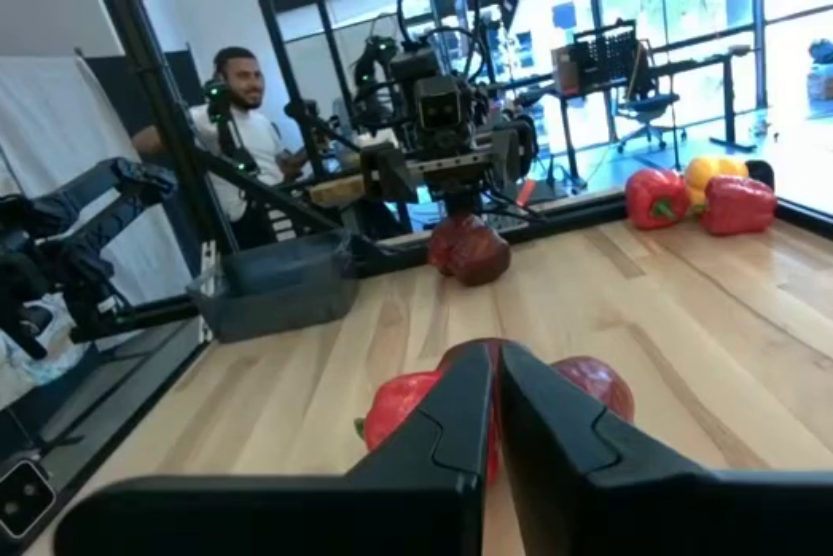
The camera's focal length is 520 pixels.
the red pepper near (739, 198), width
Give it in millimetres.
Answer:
about 74 mm
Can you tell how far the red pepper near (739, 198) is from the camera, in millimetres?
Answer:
about 594 mm
